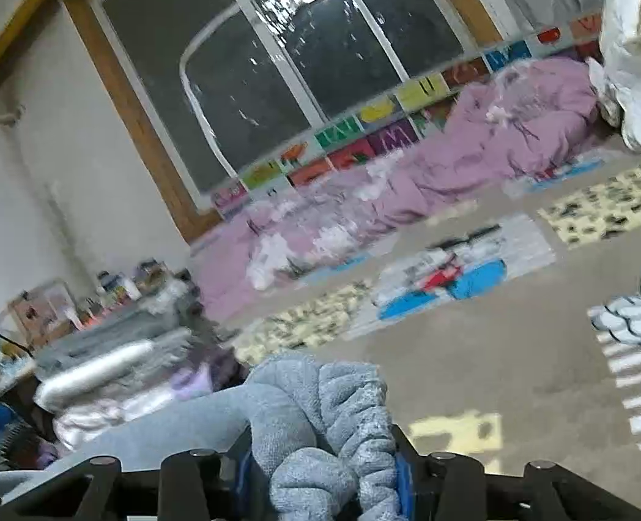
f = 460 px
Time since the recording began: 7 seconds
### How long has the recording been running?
The recording has been running for 7 seconds.

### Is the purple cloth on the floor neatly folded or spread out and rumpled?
The purple cloth is spread out and rumpled.

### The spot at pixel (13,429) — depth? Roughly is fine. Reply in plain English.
Somewhere near 0.5 metres.

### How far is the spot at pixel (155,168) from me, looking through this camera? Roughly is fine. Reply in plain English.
That's 1.9 metres.

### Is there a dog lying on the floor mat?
No, there isn't.

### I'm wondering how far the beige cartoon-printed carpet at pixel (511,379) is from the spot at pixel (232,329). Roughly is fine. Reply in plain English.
Somewhere around 0.9 metres.

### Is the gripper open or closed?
Closed around grey fabric.

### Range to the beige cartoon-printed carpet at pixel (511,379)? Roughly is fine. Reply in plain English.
Approximately 0.3 metres.

